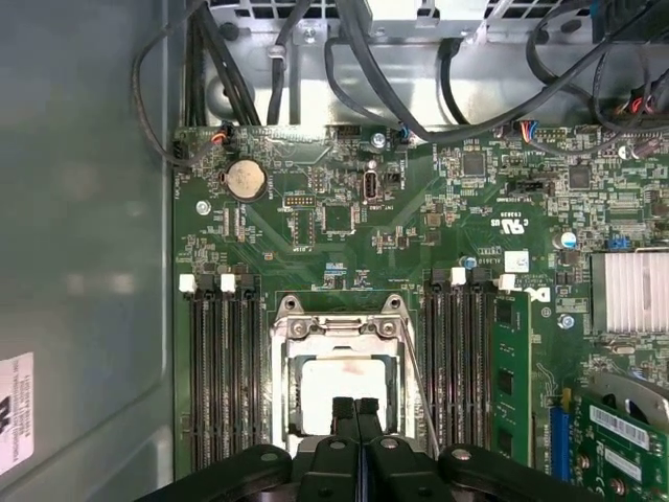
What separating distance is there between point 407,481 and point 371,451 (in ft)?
0.067

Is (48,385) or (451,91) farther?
(451,91)

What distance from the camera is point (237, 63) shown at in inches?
9.51

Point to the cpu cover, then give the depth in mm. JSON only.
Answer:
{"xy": [337, 327], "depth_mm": 216}

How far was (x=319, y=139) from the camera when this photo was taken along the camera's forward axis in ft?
0.734

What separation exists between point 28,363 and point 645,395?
0.725ft

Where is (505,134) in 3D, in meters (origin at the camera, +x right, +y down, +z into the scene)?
(0.095, -0.066, 0.225)

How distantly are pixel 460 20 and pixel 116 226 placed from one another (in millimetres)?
153

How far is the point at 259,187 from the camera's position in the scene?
8.54 inches

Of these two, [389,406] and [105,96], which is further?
[389,406]

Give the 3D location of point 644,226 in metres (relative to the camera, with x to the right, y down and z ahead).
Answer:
(0.171, -0.016, 0.224)

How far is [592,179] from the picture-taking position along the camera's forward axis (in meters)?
0.225

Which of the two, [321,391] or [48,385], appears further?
[321,391]

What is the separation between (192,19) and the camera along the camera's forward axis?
0.233 metres

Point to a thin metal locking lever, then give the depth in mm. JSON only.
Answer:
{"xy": [420, 392], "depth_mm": 219}

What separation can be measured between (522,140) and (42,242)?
0.224m

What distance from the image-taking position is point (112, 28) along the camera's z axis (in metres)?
0.166

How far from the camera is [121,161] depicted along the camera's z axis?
0.567 feet

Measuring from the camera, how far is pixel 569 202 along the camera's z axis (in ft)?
0.736
